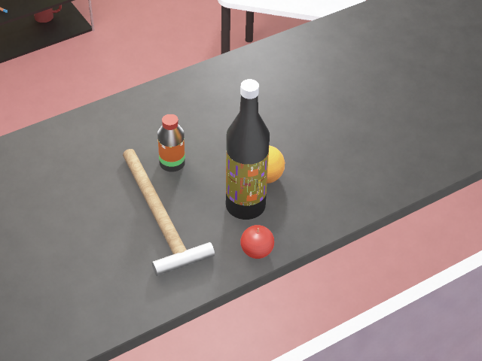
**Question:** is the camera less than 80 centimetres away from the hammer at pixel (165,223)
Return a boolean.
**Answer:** False

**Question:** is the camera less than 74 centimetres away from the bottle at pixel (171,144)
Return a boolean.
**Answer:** False

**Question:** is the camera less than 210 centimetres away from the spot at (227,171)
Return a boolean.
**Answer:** True

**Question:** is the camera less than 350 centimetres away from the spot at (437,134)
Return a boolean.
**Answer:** True

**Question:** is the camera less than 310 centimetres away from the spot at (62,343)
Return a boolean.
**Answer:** True

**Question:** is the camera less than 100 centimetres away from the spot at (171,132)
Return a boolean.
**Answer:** False

